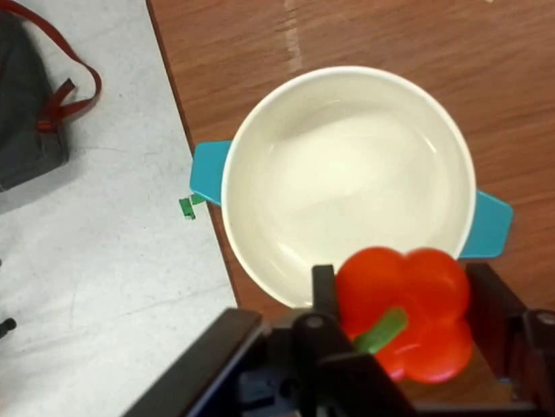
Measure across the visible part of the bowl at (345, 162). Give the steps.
Physical size ≈ 12.0 cm
Edges: (222, 213), (467, 144)
Size in the image = √((467 − 222)² + (213 − 144)²) = 255 px
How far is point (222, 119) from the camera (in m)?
0.298
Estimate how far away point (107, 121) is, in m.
1.030
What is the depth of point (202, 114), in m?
0.298
